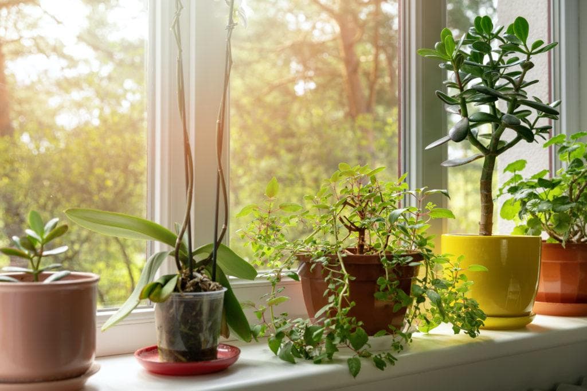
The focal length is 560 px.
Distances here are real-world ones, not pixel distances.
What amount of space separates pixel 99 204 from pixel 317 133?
56 centimetres

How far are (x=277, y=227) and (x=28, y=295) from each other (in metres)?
0.52

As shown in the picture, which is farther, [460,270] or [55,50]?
[460,270]

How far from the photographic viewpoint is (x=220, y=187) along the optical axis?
121cm

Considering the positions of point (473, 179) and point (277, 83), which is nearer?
point (277, 83)

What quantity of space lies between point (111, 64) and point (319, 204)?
0.51m

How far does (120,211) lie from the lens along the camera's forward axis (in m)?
1.15

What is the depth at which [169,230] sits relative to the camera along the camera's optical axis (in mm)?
1074

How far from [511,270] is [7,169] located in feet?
3.62

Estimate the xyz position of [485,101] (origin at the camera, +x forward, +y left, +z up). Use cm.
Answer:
(126, -43, 21)

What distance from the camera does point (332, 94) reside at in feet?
4.73

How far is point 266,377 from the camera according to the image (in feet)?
3.05

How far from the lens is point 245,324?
40.8 inches

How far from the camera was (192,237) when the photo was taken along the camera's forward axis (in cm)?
117

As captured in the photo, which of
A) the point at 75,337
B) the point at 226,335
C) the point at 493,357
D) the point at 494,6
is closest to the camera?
the point at 75,337

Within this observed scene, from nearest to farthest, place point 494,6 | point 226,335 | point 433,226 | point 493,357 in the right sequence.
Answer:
point 226,335 → point 493,357 → point 433,226 → point 494,6

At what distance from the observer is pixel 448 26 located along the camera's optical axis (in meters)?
1.68

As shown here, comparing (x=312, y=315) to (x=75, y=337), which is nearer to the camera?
(x=75, y=337)

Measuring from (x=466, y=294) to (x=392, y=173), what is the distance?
394mm

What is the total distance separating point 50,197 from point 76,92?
21cm

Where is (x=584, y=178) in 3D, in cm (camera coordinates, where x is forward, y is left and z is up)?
(152, -79, 5)

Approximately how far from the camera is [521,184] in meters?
1.54

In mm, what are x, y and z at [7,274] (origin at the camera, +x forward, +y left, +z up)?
(845, 432, -120)
